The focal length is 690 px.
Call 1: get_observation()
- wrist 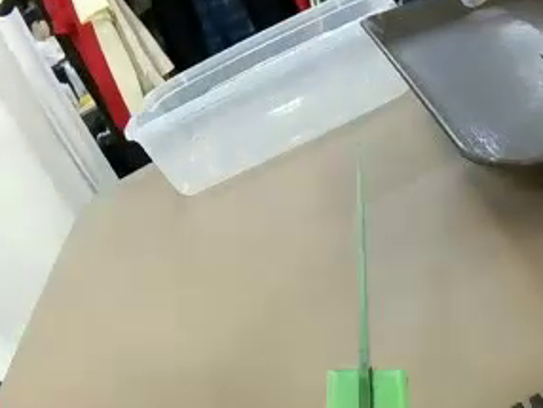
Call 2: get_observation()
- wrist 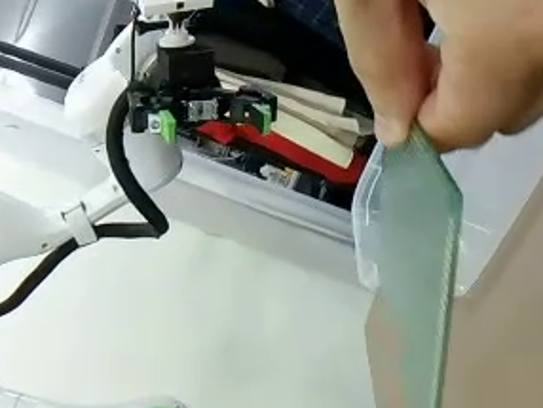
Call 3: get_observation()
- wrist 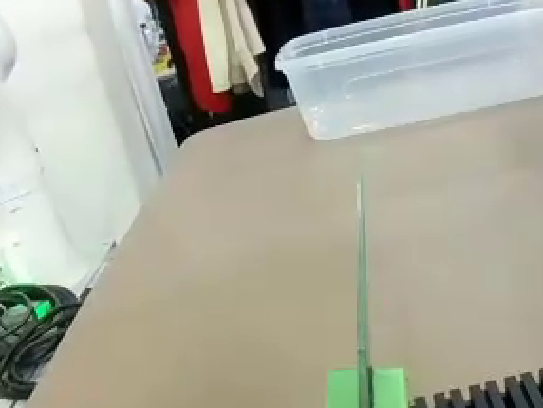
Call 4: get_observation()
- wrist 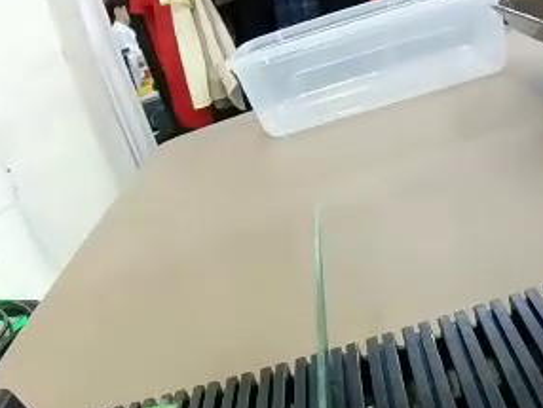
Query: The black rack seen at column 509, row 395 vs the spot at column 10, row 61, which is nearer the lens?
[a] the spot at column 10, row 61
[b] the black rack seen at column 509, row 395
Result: [b]
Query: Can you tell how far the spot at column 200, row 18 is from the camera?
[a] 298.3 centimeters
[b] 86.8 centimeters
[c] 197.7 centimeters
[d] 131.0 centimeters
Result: [c]
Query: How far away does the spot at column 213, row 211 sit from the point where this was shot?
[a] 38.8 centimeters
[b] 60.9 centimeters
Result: [b]
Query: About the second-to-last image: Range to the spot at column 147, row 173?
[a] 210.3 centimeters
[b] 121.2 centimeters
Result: [a]
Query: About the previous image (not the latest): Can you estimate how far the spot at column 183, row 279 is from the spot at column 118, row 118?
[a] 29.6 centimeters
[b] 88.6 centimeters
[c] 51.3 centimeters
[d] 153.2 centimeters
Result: [d]
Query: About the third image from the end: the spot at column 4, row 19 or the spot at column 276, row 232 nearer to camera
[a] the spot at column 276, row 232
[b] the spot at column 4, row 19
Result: [a]
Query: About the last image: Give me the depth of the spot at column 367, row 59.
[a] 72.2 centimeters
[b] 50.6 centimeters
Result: [a]
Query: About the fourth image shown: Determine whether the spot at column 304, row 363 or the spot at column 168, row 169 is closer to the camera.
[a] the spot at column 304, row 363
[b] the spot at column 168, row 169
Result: [a]
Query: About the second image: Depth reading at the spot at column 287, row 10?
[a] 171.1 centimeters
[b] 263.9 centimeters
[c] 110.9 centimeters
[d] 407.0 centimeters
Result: [a]
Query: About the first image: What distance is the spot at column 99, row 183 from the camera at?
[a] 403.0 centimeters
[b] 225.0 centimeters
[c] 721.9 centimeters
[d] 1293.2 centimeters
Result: [b]
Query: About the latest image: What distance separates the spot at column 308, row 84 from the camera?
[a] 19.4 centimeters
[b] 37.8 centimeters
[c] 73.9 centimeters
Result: [c]
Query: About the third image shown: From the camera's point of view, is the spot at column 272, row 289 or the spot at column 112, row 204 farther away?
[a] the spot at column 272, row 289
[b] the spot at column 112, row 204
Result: [b]
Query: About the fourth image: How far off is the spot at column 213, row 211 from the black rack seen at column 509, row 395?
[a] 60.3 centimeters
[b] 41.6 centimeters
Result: [b]
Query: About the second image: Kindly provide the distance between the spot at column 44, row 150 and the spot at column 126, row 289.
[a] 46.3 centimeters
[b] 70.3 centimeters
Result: [a]
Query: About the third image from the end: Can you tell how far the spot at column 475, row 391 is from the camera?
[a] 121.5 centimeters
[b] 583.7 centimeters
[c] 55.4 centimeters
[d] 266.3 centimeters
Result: [c]
